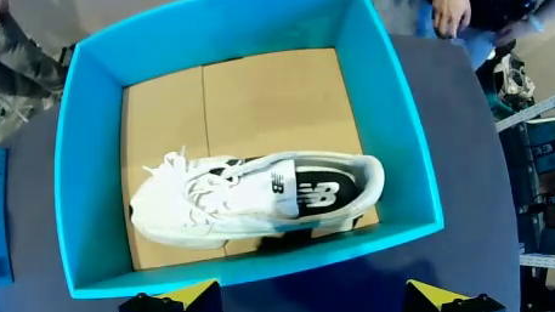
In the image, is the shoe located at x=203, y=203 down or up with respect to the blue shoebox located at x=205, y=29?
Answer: down
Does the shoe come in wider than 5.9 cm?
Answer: Yes.
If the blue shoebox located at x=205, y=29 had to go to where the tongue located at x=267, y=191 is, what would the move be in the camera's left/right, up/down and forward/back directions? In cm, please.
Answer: 9.7 right, 20.8 down and 3.3 back
